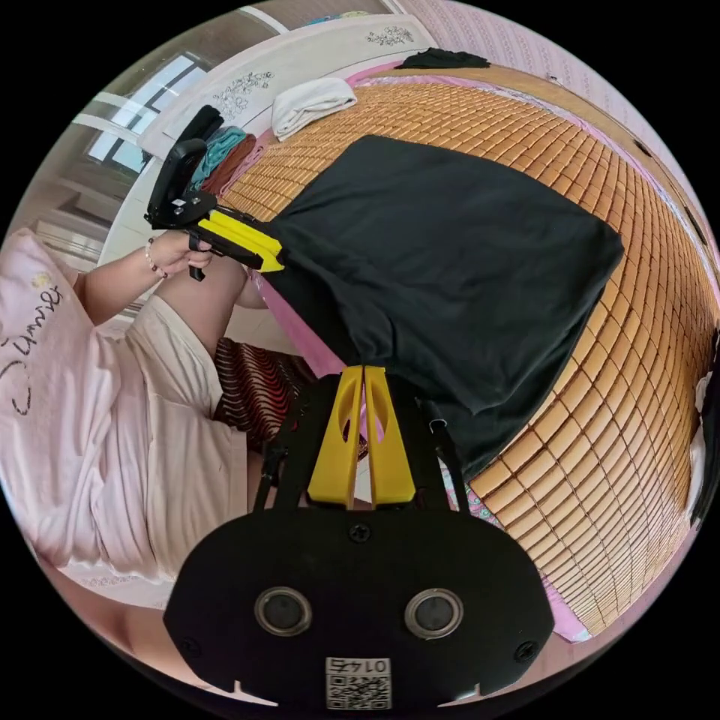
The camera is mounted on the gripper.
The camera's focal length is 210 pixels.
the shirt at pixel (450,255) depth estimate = 19 cm
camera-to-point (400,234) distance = 21 cm
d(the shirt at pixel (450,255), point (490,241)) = 5 cm
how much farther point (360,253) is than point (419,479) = 16 cm
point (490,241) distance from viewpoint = 17 cm
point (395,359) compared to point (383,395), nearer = Point (383,395)
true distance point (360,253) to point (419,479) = 23 cm
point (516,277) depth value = 16 cm
